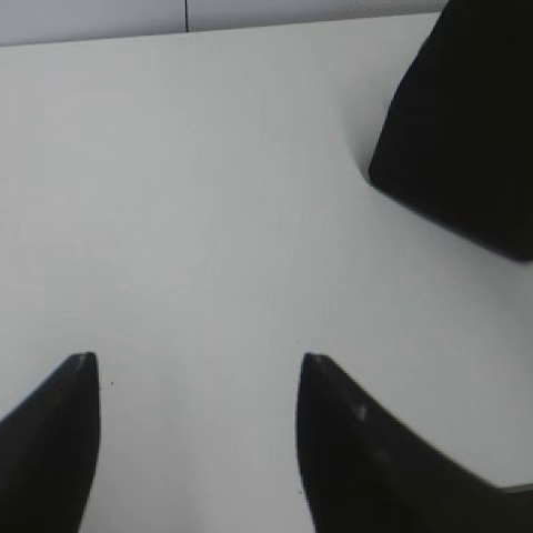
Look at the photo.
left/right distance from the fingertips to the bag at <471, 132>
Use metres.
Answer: 0.213 m to the right
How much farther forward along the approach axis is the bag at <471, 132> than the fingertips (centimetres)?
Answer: roughly 32.8 cm
